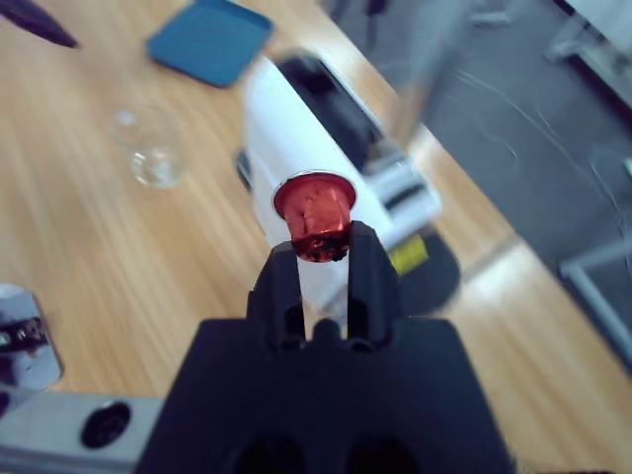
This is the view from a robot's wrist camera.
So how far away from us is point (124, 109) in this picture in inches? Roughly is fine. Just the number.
18
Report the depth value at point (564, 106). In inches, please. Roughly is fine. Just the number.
92
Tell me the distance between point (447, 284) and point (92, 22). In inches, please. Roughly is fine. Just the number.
29
